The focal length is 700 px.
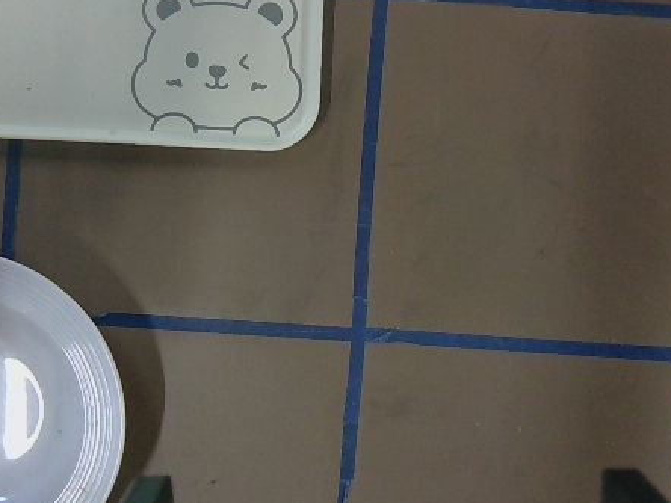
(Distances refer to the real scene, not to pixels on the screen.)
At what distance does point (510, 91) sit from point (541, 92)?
0.073 feet

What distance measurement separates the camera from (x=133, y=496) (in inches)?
5.46

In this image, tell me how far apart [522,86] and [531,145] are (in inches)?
1.64

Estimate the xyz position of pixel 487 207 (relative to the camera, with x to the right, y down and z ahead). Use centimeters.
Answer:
(10.6, -3.1, 49.3)

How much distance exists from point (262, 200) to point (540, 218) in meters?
0.195

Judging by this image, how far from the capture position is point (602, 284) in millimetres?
497

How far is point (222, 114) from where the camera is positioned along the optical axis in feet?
1.589

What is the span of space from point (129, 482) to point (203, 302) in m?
0.137

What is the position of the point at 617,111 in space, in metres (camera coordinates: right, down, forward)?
(0.197, -0.099, 0.491)

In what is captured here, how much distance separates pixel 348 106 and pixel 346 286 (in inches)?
4.94

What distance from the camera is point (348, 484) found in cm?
49.9

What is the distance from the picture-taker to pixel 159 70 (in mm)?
482

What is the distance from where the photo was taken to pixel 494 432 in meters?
0.500

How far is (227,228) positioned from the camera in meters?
0.489

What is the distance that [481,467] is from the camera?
1.643 feet

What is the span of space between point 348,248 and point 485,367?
128 mm

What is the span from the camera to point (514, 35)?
48.7 cm

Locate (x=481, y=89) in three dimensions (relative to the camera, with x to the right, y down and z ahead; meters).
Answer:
(0.102, -0.113, 0.489)
